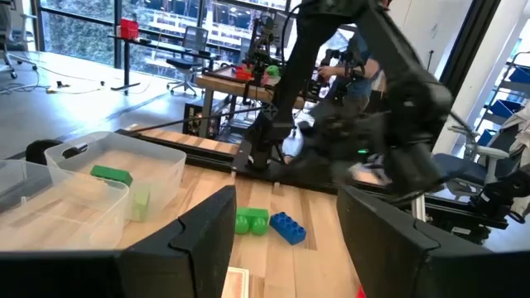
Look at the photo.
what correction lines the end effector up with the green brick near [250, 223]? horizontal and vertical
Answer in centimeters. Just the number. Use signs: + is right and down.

[-3.9, 22.0]

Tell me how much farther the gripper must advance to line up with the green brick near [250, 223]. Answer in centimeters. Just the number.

29.9

